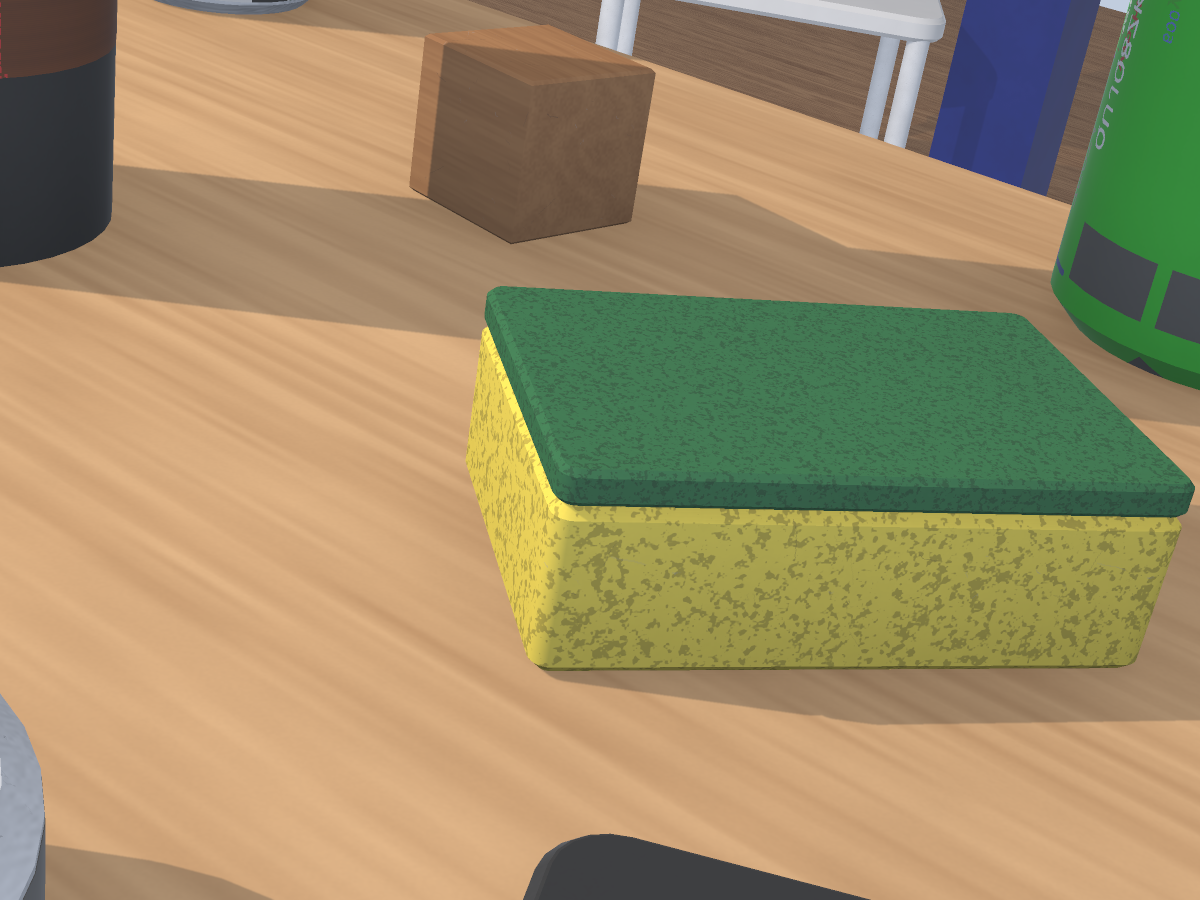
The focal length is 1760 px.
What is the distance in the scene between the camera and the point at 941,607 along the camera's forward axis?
272 mm

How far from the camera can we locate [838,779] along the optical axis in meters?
0.251

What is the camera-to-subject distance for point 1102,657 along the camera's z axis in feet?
0.934

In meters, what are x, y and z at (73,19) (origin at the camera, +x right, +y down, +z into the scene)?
(-0.106, -0.086, 0.354)

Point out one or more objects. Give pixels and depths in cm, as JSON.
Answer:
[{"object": "sponge", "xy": [809, 487], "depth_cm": 25.6}]

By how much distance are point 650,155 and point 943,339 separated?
0.662 ft

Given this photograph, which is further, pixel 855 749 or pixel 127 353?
pixel 127 353

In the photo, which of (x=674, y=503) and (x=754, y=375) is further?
(x=754, y=375)

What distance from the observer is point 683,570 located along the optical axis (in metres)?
0.258

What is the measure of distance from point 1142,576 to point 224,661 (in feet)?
0.467

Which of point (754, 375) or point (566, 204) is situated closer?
point (754, 375)

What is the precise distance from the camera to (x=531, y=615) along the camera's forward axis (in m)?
0.261

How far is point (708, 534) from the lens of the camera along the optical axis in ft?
0.841

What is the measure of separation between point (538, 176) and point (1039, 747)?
0.201 metres

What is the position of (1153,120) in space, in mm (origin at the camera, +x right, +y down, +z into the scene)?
(122, -72, 388)

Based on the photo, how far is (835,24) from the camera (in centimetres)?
215.5

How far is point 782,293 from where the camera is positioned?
417mm

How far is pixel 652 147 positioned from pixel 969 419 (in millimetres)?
240
